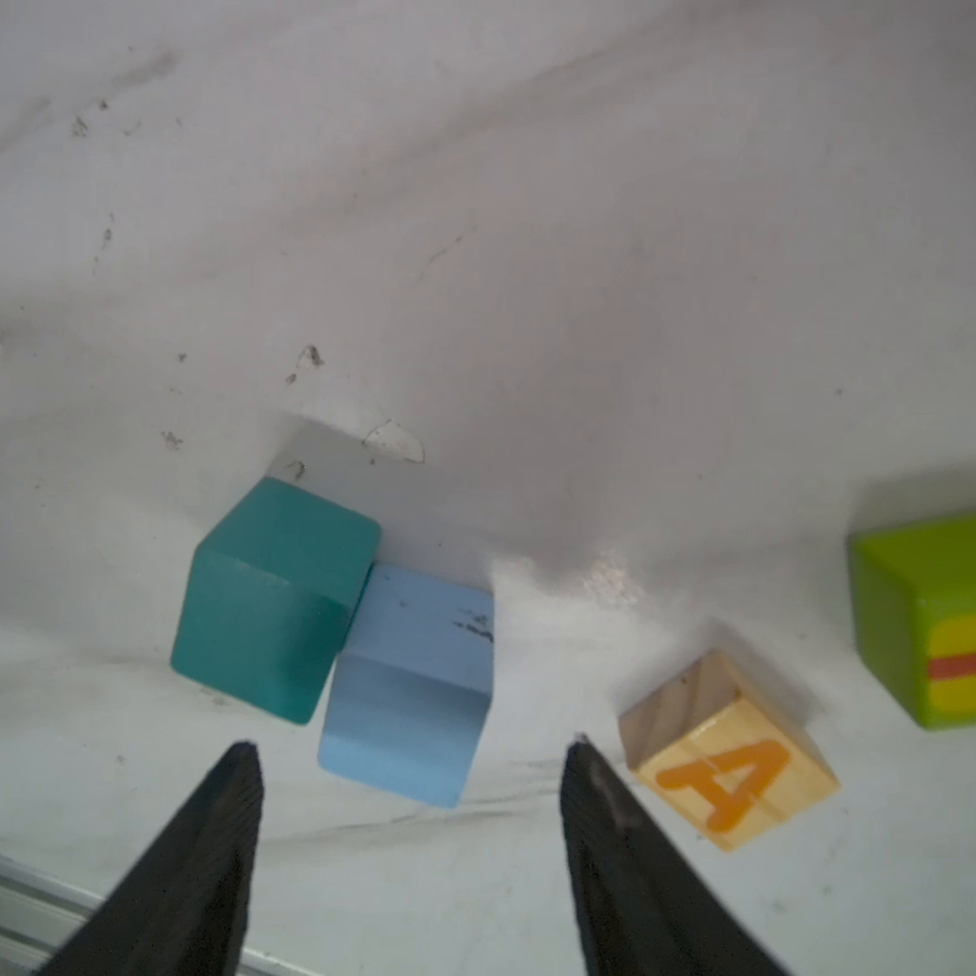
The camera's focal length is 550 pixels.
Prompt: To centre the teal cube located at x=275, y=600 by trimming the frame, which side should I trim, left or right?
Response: right

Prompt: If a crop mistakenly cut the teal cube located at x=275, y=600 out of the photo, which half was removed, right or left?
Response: left

